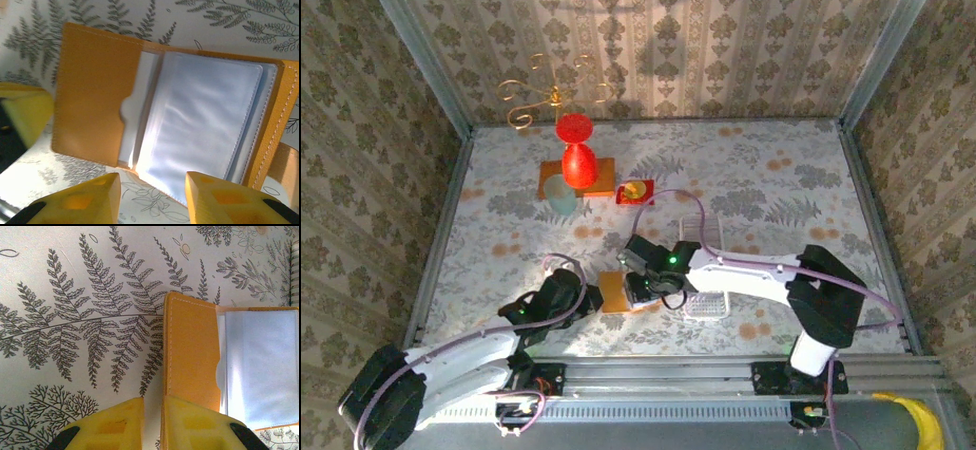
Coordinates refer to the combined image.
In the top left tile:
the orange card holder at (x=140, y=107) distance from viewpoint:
136 mm.
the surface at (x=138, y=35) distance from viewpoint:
138 mm.
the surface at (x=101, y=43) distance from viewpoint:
134 mm.
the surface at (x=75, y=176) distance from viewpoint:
169 mm.
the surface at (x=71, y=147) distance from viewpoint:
150 mm.
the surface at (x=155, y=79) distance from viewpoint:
133 mm.
